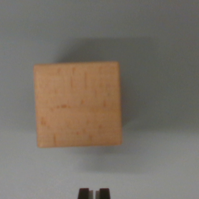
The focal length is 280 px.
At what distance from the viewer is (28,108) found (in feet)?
0.607

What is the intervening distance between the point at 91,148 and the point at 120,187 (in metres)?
0.033

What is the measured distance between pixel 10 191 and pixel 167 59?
0.137 m

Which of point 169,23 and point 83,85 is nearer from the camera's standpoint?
point 83,85

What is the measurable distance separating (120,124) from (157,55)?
0.216ft

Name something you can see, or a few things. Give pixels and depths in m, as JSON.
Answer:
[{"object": "light tan wooden cube", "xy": [78, 104], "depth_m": 0.143}]

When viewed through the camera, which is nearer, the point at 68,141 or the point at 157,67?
the point at 68,141

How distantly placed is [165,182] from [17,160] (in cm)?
10.1

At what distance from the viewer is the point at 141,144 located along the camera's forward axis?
0.188 meters

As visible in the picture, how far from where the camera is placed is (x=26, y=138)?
0.186 m

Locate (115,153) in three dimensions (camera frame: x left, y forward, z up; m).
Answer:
(-0.011, 0.188, -0.036)

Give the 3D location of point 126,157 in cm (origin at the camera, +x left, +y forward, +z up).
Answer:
(-1.8, 18.8, -3.9)

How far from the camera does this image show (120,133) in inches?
5.68

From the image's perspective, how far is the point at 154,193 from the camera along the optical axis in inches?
7.45

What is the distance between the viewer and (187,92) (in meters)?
0.188

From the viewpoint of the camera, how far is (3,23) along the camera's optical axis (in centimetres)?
18.3

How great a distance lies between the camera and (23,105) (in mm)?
185
